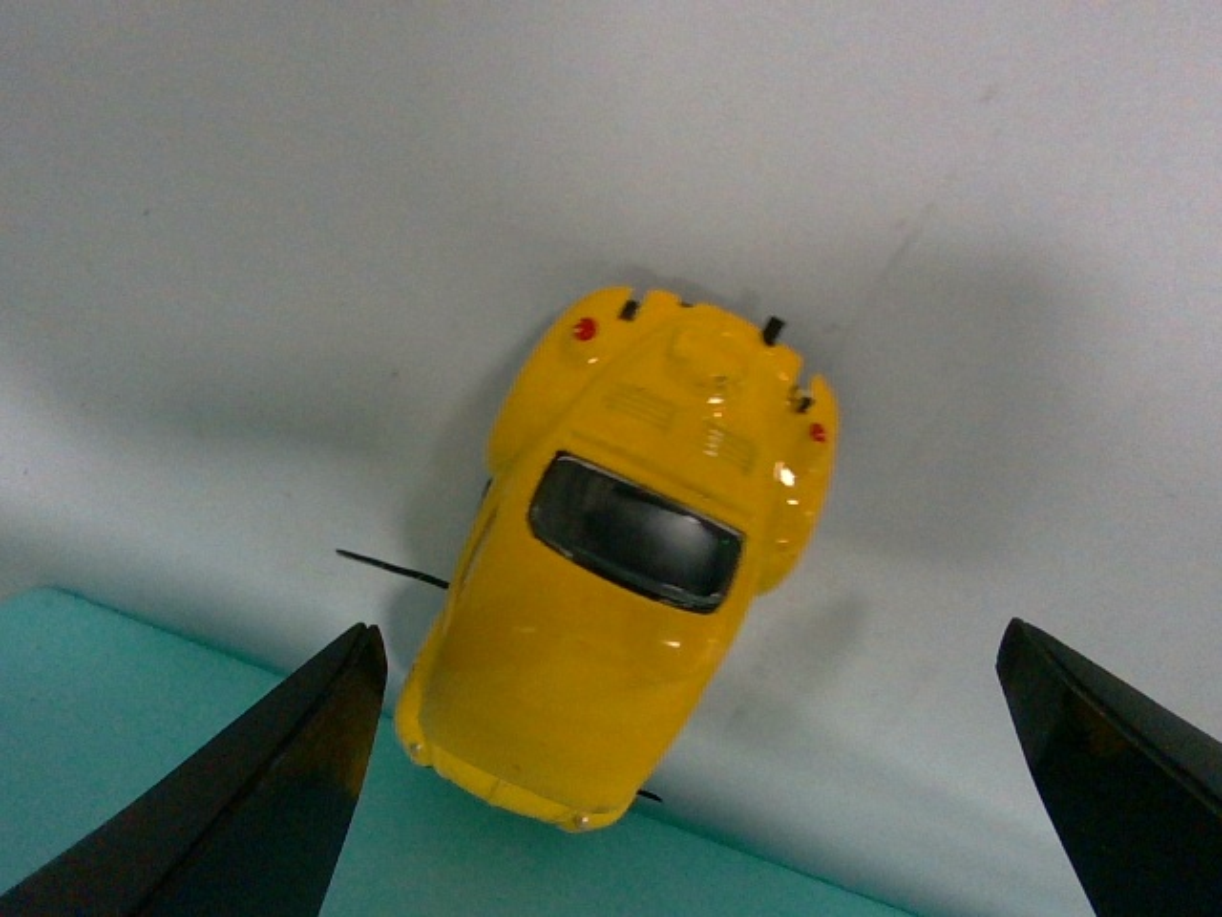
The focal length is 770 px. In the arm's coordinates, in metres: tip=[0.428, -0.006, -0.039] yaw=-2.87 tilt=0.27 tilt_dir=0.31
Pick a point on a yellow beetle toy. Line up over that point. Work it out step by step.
Yellow beetle toy: at (631, 575)
Spot straight below the gripper: (677, 629)
Error right in the image ~ -0.005 m
Error up in the image ~ 0.013 m
Image right, in the arm's axes = (cos(yaw), sin(yaw)) = (cos(-2.87), sin(-2.87)) = (-0.963, -0.268)
Image up, in the arm's axes = (-sin(yaw), cos(yaw)) = (0.268, -0.963)
Move = error right * image right + error up * image up = -0.005 * (-0.963, -0.268) + 0.013 * (0.268, -0.963) = (0.008, -0.011) m
New position = tip + move = (0.428, -0.006) + (0.008, -0.011) = (0.436, -0.017) m
Length of the move = sqrt(0.008**2 + (-0.011)**2) = 0.014 m
Lined up before moving (within 0.02 m)? 0.014 < 0.02, so yes
